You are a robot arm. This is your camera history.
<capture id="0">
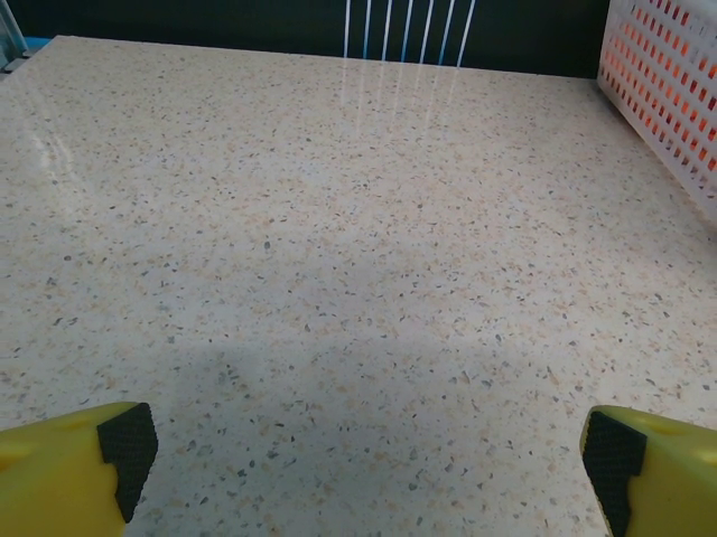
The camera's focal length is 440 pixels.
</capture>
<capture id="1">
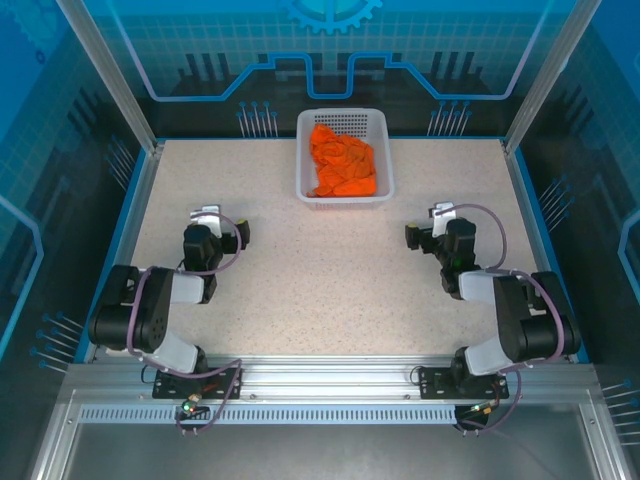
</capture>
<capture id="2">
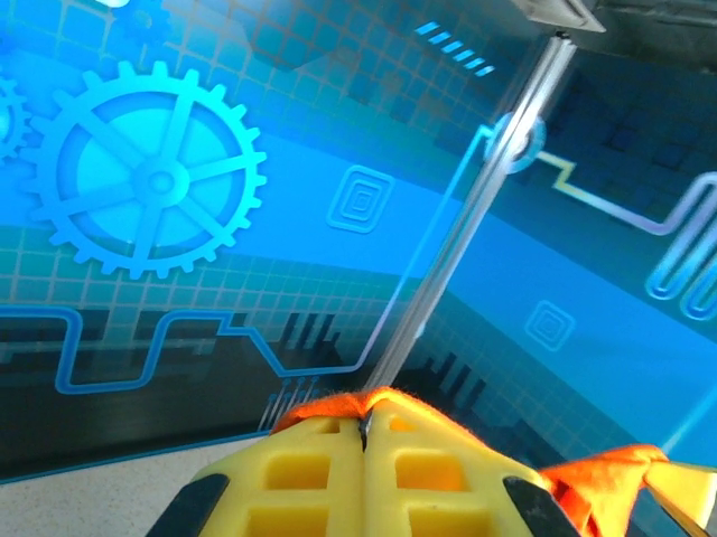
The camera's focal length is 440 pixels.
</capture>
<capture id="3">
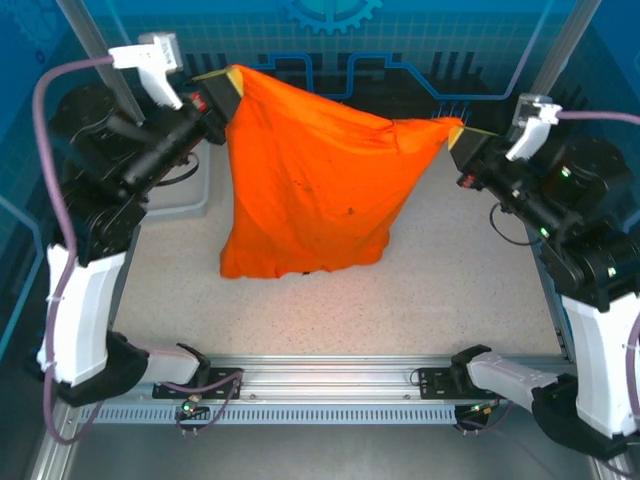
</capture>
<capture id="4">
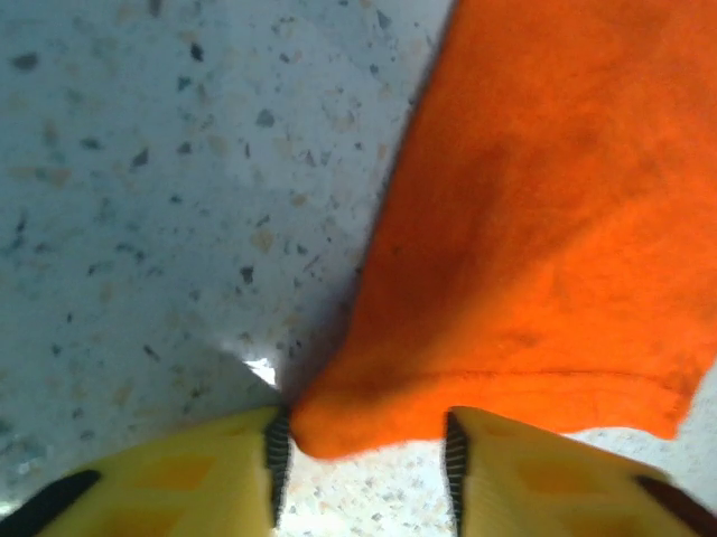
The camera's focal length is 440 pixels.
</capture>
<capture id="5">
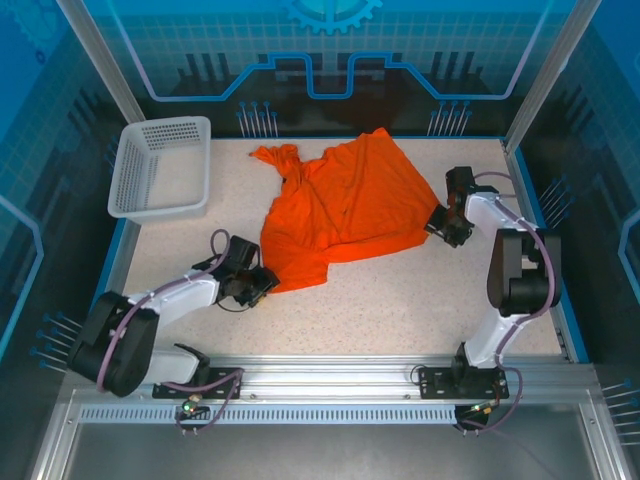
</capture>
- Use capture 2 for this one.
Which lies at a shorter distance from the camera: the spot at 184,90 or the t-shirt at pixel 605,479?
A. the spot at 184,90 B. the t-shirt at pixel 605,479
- B
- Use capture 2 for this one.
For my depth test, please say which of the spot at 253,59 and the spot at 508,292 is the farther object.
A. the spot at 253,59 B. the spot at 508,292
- B
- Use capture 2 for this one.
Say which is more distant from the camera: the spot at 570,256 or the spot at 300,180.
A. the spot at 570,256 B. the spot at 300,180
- A
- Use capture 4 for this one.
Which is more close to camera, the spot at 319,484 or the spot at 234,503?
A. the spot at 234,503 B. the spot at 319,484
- A
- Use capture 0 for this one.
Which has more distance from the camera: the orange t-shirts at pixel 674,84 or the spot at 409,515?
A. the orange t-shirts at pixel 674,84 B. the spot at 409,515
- A
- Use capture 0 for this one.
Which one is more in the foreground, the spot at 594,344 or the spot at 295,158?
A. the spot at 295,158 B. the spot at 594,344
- B
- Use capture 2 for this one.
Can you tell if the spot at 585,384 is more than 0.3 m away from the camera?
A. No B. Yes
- B
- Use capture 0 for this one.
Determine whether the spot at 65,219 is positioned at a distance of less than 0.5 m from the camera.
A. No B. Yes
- B
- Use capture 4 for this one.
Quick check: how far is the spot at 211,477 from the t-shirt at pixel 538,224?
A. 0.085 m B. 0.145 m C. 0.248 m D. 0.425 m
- A
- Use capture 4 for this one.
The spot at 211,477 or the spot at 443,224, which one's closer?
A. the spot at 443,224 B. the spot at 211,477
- B
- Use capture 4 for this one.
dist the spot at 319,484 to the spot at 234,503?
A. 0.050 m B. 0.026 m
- A
